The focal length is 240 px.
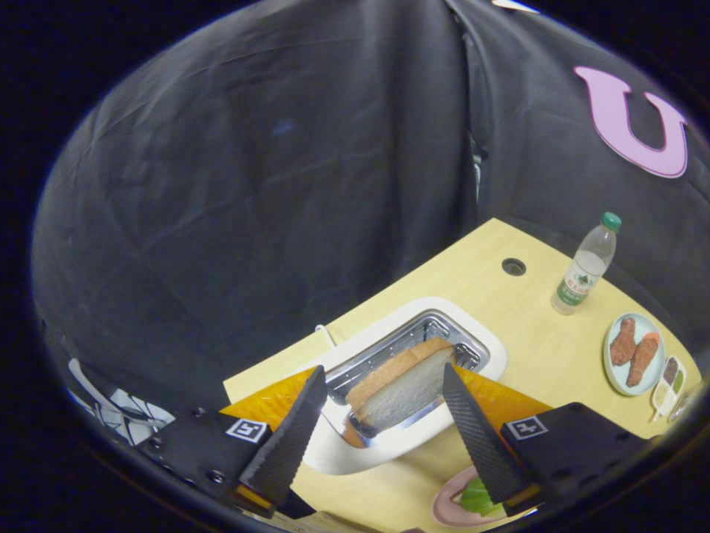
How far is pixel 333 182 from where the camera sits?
1.717 ft

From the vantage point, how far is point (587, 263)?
0.236 m

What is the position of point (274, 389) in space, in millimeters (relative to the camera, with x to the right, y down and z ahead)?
(-44, 71, 106)

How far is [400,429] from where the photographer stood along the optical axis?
0.444 feet

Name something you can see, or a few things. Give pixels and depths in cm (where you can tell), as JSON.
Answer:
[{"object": "white toaster", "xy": [423, 437], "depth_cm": 12.7}, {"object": "sauce dish", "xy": [668, 381]}, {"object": "water bottle", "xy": [585, 266]}, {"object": "pink plate", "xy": [447, 507]}, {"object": "pale wooden bench", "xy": [541, 348], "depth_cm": 28.6}]

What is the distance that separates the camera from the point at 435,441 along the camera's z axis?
22.7 centimetres

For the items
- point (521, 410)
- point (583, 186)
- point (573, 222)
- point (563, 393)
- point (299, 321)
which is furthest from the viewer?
point (299, 321)

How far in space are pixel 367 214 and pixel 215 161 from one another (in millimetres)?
398

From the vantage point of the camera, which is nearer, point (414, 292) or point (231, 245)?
point (414, 292)

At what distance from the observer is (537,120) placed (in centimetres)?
34.9

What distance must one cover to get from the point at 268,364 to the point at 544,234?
0.762m

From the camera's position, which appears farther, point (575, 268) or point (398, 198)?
point (398, 198)

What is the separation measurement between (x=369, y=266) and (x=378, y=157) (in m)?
0.345

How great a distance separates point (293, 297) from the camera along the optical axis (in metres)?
0.641

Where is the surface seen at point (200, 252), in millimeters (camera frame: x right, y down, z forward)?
(-356, -39, 474)

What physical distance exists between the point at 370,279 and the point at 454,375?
0.604 m

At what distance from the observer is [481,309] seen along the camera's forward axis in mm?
381

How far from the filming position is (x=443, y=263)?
0.491m
